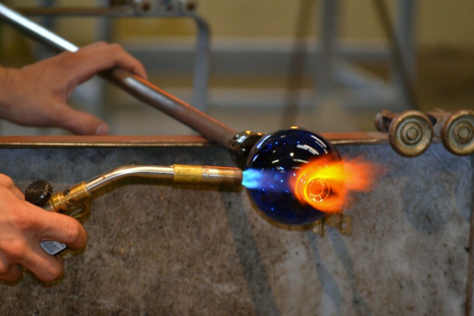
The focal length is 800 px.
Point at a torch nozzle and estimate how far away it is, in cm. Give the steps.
Position in the image: (142, 172)
Endpoints: (43, 205), (239, 169)
Size in pixels = √((239 - 43)² + (205 - 169)²) = 199 px
Real size ≈ 20.1 cm
Distance from the camera = focal length · real size / size in pixels = 800 · 20.1 / 199 = 80.8 cm
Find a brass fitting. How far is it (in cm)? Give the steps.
Position in the image: (207, 174)
Endpoints: (174, 173), (241, 177)
Size in pixels = √((241 - 174)² + (177 - 173)²) = 67 px
Real size ≈ 6.7 cm
Distance from the camera = focal length · real size / size in pixels = 800 · 6.7 / 67 = 80.0 cm
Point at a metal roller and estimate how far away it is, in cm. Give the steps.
Position in the image: (406, 131)
Endpoints: (375, 116), (431, 142)
Size in pixels = √((431 - 375)² + (142 - 116)²) = 62 px
Real size ≈ 6.6 cm
Distance from the camera = focal length · real size / size in pixels = 800 · 6.6 / 62 = 85.2 cm
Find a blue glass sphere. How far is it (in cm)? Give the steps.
Position in the image: (283, 171)
Endpoints: (276, 220), (294, 127)
Size in pixels = √((294 - 276)² + (220 - 127)²) = 95 px
Real size ≈ 9.2 cm
Distance from the camera = focal length · real size / size in pixels = 800 · 9.2 / 95 = 77.5 cm
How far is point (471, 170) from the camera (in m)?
0.955
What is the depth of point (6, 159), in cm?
88.3
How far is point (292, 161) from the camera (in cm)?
76.8
